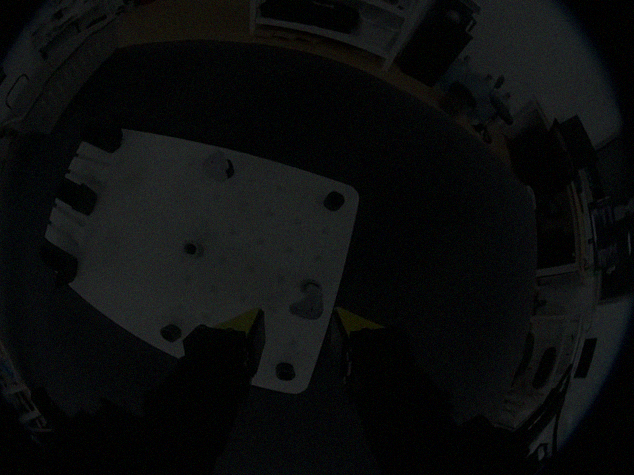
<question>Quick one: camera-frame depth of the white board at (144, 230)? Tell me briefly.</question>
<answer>Approximately 12.3 centimeters.</answer>
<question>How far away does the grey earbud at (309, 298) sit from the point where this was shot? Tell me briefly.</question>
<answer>I'd estimate 11.1 centimeters.</answer>
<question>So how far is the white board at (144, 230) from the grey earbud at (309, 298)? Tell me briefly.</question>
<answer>roughly 12.8 centimeters</answer>
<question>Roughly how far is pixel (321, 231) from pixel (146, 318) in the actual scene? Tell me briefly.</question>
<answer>Just about 14.4 centimeters.</answer>
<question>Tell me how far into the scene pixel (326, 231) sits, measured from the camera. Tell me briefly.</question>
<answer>Its depth is about 15.3 centimeters.</answer>
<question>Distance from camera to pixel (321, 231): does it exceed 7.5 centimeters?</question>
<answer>Yes</answer>
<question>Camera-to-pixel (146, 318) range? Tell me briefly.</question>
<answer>Somewhere near 11.3 centimeters.</answer>
